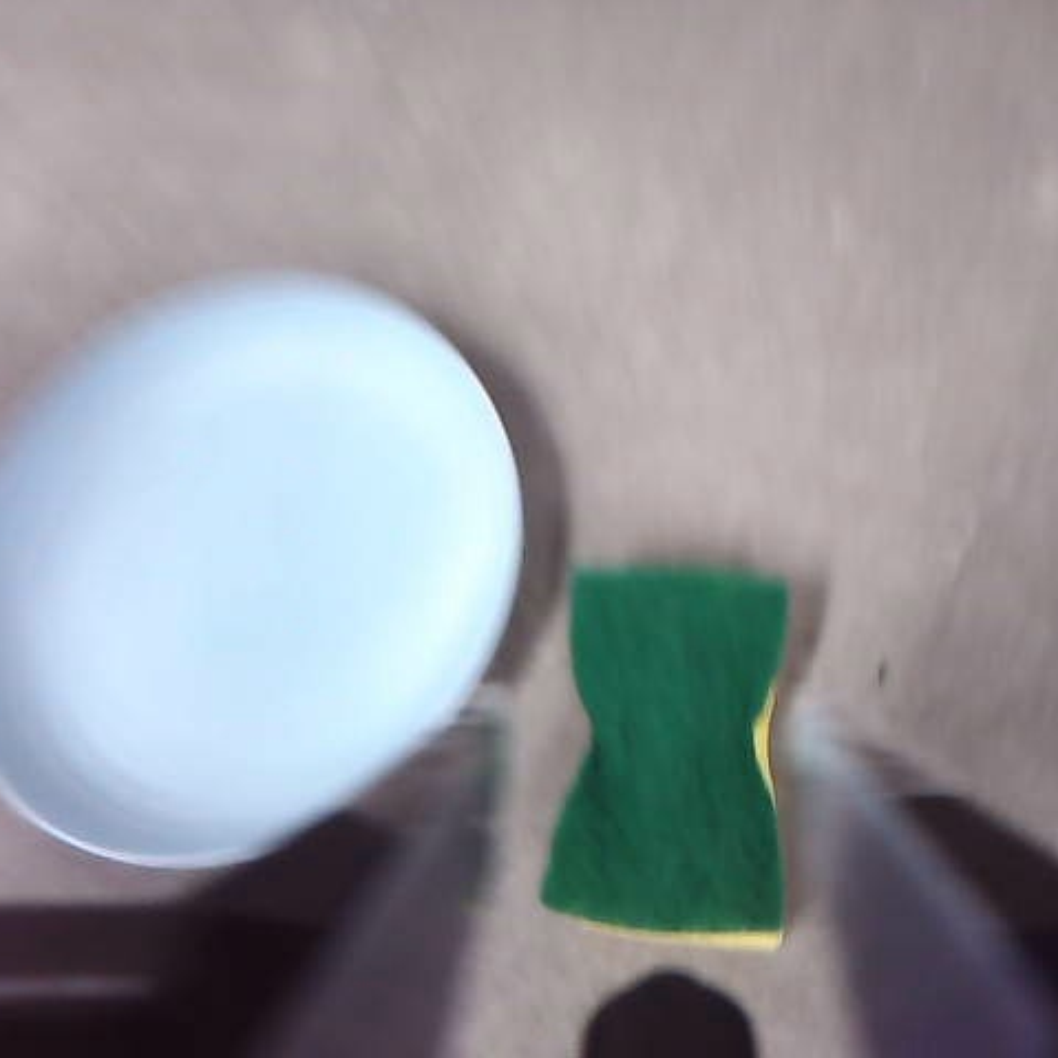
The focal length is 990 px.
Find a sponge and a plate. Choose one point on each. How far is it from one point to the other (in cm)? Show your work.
Sponge: pixel (668, 771), depth ~ 27.6 cm
Plate: pixel (228, 562), depth ~ 34.9 cm
Difference across the image ~ 16.2 cm
Depth difference = 34.9 - 27.6 = 7.3 cm
Distance = sqrt(difference across the image**2 + depth difference**2) = sqrt(16.2**2 + 7.3**2) = 17.8 cm
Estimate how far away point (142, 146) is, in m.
0.44
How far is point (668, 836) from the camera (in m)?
0.27
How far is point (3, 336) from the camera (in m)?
0.41
